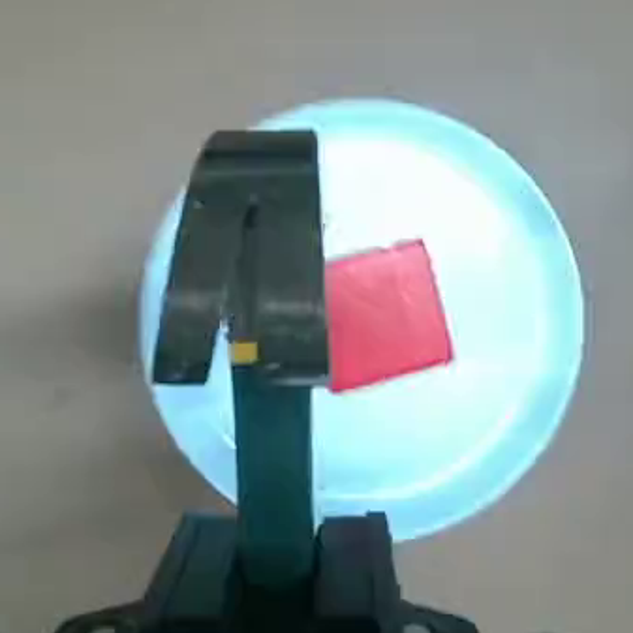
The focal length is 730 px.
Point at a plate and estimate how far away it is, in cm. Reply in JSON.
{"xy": [513, 239], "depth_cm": 31.7}
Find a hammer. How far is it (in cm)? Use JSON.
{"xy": [260, 372], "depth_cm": 10.4}
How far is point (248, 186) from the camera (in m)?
0.118
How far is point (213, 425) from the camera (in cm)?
30.6
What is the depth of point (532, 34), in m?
0.319
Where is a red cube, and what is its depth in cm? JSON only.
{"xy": [385, 316], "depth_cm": 26.9}
